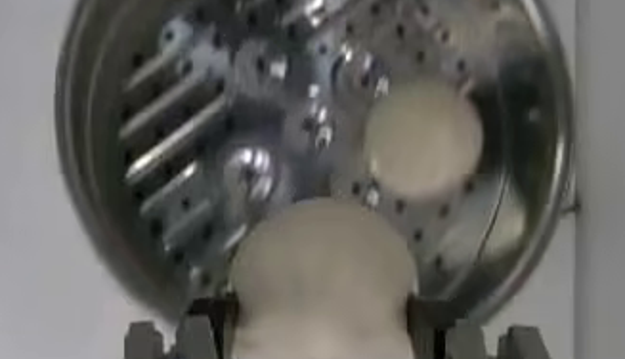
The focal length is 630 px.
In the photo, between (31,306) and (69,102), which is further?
(31,306)

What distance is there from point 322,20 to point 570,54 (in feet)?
1.080

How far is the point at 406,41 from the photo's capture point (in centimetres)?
44.3

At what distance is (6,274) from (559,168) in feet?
1.393

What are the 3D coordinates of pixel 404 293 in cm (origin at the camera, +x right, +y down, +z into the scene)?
(3.4, 4.2, 23.3)

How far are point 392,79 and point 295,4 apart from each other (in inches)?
3.34

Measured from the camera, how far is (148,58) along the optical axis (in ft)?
1.314

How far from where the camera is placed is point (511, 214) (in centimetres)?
39.4

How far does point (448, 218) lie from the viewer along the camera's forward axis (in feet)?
1.380

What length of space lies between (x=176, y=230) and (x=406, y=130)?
0.513 feet

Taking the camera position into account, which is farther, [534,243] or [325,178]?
[325,178]

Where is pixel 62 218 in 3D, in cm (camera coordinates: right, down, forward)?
(-21.1, 3.3, 51.9)

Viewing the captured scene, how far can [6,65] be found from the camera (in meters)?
0.530

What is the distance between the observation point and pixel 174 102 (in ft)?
1.316

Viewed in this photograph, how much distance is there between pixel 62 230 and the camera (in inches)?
20.38

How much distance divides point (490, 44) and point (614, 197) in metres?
0.233

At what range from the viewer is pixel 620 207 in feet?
1.852

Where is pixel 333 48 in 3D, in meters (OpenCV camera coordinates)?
(0.014, -0.090, 0.430)

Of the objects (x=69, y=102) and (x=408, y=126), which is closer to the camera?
(x=69, y=102)

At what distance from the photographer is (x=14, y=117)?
0.525m

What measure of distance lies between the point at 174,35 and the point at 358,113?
0.437 feet

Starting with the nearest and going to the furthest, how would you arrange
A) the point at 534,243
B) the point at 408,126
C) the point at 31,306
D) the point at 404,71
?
the point at 534,243 → the point at 408,126 → the point at 404,71 → the point at 31,306

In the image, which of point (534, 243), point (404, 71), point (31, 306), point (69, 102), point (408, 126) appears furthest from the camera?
point (31, 306)
